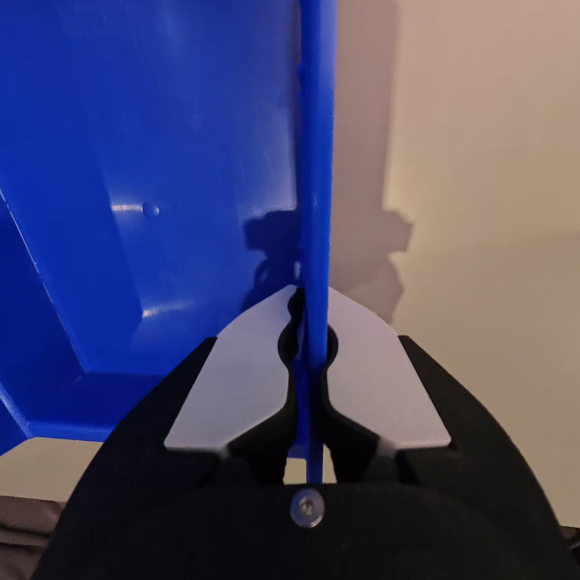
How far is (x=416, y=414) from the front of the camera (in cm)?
6.7

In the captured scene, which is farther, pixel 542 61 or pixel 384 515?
pixel 542 61

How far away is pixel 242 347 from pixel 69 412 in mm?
190

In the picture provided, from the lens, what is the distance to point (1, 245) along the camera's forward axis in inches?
7.61

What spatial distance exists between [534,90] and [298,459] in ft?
1.00

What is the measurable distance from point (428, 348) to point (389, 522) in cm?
16.9

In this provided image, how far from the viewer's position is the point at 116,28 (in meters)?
0.15

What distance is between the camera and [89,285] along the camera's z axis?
21.1cm

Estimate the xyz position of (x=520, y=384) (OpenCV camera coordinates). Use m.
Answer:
(0.168, 0.069, 0.192)

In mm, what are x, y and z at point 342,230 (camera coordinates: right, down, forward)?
(32, -34, 170)

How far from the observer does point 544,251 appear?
0.509ft

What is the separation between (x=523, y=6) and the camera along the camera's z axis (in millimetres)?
120

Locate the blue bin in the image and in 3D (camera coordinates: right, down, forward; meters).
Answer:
(316, 147), at (0.007, -0.035, 0.075)

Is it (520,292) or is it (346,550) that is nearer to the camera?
(346,550)

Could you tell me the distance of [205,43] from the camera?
0.469ft

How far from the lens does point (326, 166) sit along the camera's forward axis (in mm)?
76

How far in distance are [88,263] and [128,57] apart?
0.12m

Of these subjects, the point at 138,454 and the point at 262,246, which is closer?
the point at 138,454
